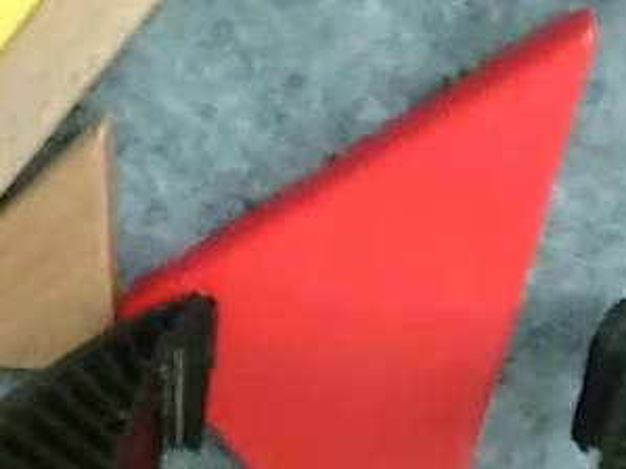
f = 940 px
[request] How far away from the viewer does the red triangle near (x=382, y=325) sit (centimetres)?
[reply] 11.8cm, roughly.
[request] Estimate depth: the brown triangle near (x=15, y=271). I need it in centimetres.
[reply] About 11.6cm.
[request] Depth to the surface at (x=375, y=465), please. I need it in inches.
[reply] Around 5.1in.
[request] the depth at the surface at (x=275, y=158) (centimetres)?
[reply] The depth is 11.4cm.
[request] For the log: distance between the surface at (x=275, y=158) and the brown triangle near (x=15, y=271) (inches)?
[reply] Around 1.4in.
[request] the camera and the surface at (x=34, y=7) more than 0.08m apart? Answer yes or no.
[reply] Yes
